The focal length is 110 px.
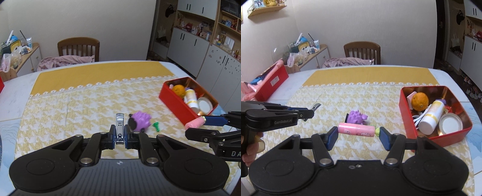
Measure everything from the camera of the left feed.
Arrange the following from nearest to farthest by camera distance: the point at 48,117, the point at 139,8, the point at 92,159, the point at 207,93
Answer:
the point at 92,159
the point at 48,117
the point at 207,93
the point at 139,8

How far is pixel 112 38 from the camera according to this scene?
1.106 m

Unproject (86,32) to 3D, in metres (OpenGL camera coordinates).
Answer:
(-0.340, 0.689, -0.964)

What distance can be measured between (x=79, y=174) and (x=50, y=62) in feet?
3.190

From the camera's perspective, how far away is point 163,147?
0.248 ft

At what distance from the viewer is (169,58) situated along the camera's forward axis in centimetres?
246.9

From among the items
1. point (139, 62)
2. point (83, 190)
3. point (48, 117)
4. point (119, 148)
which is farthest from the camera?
point (139, 62)

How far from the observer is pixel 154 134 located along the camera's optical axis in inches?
11.11

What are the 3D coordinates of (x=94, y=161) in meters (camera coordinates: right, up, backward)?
(-0.015, -0.036, -0.060)

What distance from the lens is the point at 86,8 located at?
783 mm

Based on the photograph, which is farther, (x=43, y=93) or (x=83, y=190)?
(x=43, y=93)

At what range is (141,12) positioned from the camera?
976mm

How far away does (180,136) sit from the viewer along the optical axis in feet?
0.912

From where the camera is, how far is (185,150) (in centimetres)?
6.2

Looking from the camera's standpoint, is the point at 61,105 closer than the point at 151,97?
Yes

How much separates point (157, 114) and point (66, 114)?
0.273 metres

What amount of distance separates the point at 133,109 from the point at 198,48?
7.180 feet

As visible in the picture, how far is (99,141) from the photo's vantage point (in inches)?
3.45

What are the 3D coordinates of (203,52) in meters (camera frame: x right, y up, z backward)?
(1.559, 0.887, -1.529)

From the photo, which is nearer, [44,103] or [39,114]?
[39,114]

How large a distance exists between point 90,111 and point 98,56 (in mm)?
803

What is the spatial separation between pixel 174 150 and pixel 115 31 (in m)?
1.269

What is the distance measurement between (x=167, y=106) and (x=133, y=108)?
0.403ft
